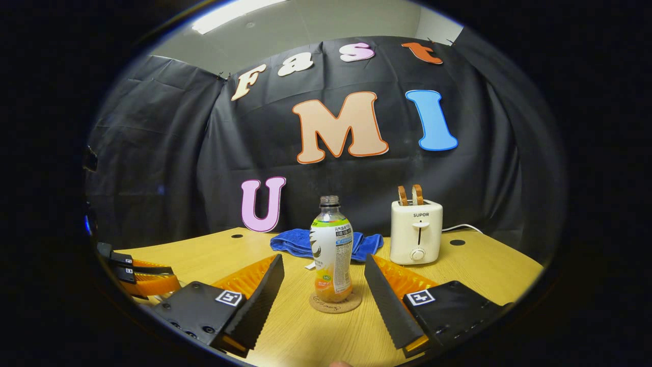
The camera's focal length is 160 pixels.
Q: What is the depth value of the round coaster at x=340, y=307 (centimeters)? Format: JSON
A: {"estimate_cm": 19.3}
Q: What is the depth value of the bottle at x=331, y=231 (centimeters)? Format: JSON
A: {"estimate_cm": 19.0}
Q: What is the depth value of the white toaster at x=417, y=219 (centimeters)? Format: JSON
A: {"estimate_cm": 29.2}
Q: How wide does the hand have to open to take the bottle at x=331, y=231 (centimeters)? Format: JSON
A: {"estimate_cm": 5.2}
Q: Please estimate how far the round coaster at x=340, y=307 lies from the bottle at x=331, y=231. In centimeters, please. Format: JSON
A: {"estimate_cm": 16.0}
